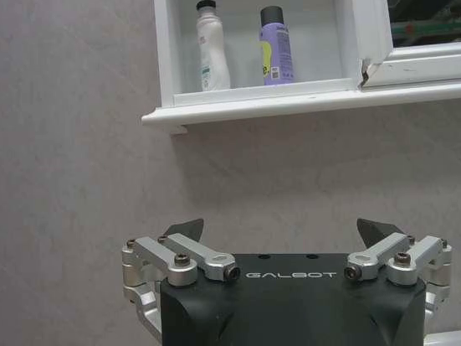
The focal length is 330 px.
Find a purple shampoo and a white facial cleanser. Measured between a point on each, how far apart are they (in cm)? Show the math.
Purple shampoo: pixel (275, 47), depth ≈ 47.4 cm
White facial cleanser: pixel (212, 49), depth ≈ 49.0 cm
Difference in the image plane ≈ 9.3 cm
Depth difference = 49.0 - 47.4 = 1.6 cm
Straight-line distance = sqrt(difference in the image plane^2 + depth difference^2) = sqrt(9.3^2 + 1.6^2) = 9.4 cm
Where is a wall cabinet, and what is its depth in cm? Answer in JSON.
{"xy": [246, 106], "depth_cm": 43.5}
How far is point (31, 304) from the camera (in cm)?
54.2
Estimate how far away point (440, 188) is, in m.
0.548
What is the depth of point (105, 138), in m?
0.558
